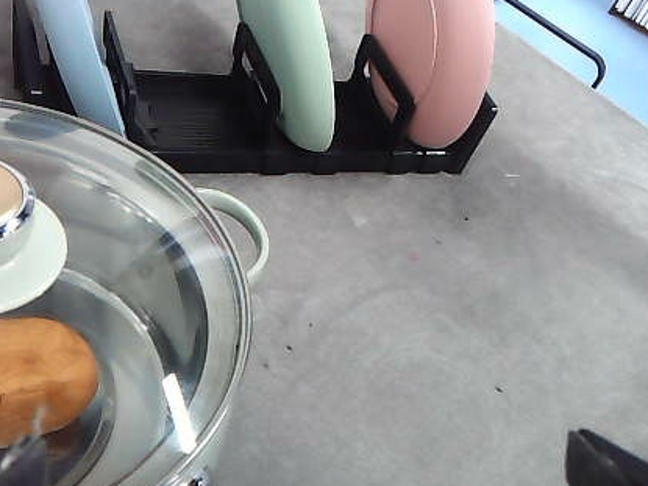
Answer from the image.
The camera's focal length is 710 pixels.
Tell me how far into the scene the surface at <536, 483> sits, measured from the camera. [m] about 0.494 m
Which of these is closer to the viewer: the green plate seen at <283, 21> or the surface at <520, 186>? the green plate seen at <283, 21>
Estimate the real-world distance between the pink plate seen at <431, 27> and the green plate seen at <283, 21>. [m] about 0.138 m
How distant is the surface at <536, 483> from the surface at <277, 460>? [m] about 0.188 m
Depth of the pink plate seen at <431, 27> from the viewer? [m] about 0.597 m
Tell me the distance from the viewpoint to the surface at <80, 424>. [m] about 0.385 m
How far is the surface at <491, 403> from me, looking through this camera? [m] about 0.531 m
